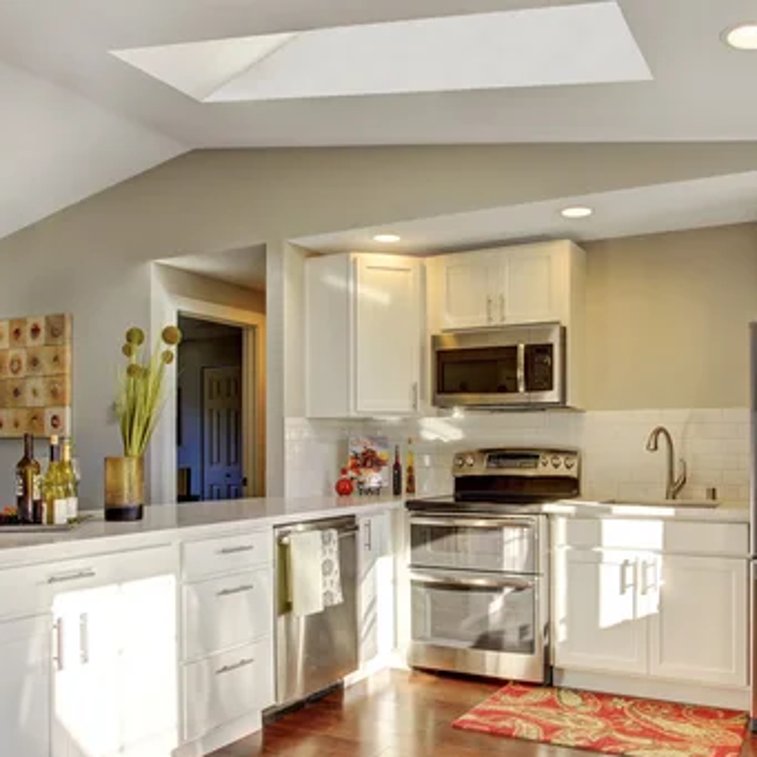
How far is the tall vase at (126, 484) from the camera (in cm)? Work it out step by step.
Endpoints: (124, 455), (123, 521)
Real size ≈ 23.8 cm
Apparent size = √((124 - 123)² + (521 - 455)²) = 66 px
Focal length ≈ 840 px
Distance = focal length × real size / apparent size = 840 × 23.8 / 66 = 302.9 cm
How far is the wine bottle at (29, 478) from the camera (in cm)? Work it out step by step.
Endpoints: (28, 433), (28, 523)
Real size ≈ 28.8 cm
Apparent size = 523 - 433 = 90 px
Distance = focal length × real size / apparent size = 840 × 28.8 / 90 = 268.8 cm
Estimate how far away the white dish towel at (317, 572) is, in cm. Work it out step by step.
Endpoints: (309, 530), (318, 613)
Real size ≈ 34.5 cm
Apparent size = √((318 - 309)² + (613 - 530)²) = 83 px
Distance = focal length × real size / apparent size = 840 × 34.5 / 83 = 349.2 cm
